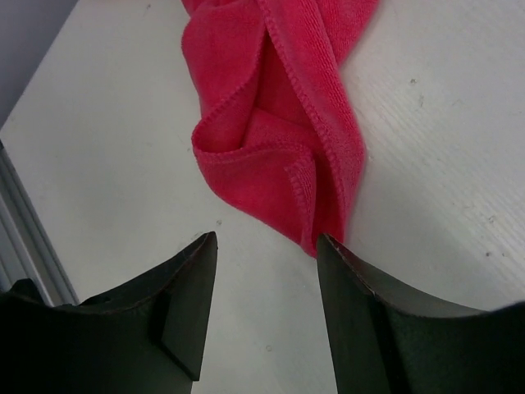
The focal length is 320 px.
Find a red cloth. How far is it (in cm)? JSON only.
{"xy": [280, 147], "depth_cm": 18.7}
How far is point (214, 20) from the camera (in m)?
0.20
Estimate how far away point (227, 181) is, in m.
0.20
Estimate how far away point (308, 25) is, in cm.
17.6
